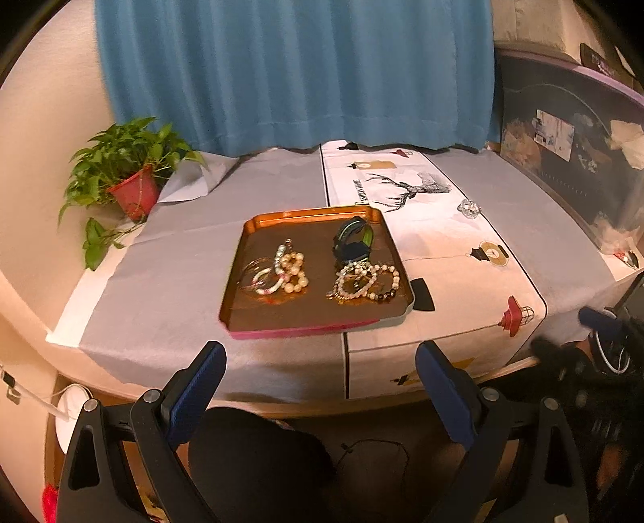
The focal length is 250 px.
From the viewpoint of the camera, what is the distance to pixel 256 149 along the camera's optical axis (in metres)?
0.727

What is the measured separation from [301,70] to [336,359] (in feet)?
2.351

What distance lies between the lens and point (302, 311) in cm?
32.0

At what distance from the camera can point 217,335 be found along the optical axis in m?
0.304

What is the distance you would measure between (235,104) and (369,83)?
1.284 ft

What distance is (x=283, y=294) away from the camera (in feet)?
1.127

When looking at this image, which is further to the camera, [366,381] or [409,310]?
[366,381]

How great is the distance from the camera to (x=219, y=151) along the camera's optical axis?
2.261 feet

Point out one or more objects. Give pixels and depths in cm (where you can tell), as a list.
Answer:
- blue curtain [298, 72]: 52.5 cm
- potted plant [129, 177]: 49.1 cm
- orange tray [258, 305]: 33.4 cm
- dark storage box [572, 161]

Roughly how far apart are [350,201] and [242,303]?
0.301m

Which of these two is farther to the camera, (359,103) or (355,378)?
(359,103)

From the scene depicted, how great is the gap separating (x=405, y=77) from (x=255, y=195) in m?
0.551

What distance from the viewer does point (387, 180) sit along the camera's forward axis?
0.555 m

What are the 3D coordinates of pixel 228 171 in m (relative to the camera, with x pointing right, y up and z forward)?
(-0.279, 0.309, 0.672)

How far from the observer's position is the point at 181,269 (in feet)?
1.337

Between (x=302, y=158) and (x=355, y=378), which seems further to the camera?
(x=302, y=158)

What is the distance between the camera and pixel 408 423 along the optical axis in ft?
2.006

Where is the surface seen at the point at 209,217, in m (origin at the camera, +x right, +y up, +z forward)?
(-0.256, 0.130, 0.523)
